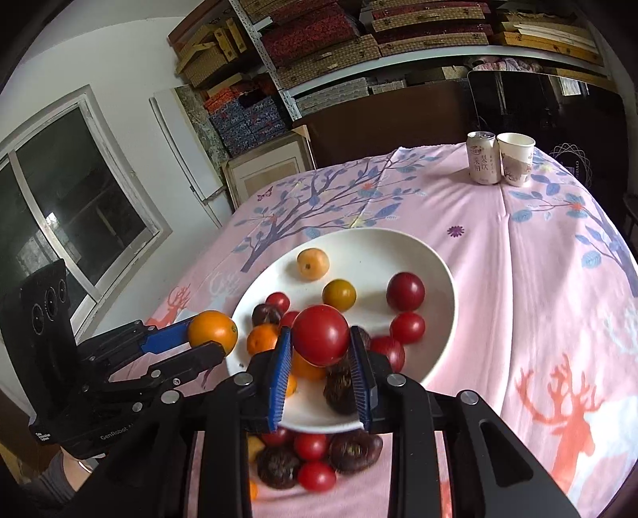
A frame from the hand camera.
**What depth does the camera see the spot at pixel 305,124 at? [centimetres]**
114.8 centimetres

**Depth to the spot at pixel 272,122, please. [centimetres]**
127.1 centimetres

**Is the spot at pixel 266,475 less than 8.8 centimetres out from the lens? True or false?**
false

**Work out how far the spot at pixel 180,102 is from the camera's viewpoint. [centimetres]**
112.1 centimetres

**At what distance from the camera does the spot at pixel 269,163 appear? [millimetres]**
1313 millimetres

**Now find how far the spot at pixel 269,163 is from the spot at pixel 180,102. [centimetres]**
79.8 centimetres

